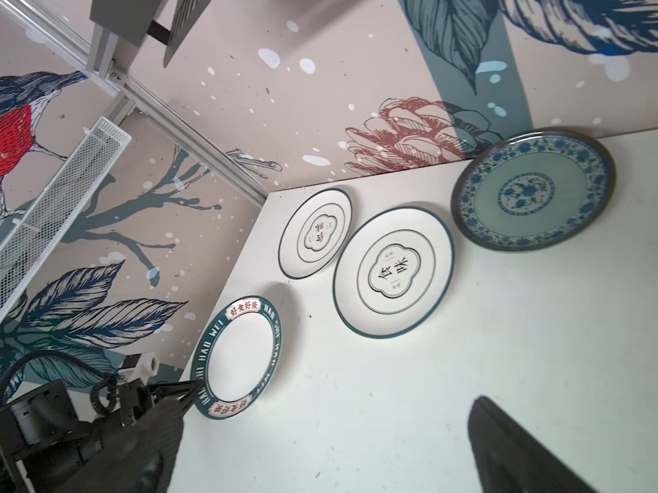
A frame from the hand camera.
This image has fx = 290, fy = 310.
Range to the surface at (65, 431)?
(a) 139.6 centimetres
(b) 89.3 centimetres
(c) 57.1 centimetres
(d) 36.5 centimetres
(d)

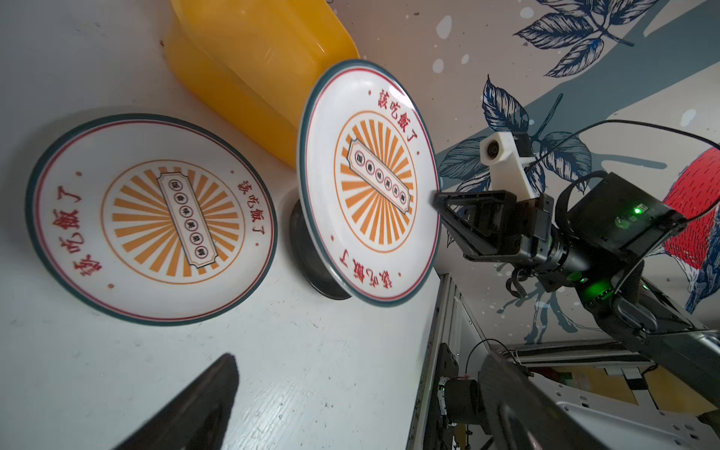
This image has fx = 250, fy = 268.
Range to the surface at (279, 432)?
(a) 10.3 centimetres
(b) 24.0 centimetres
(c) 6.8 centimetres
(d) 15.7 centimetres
(b)

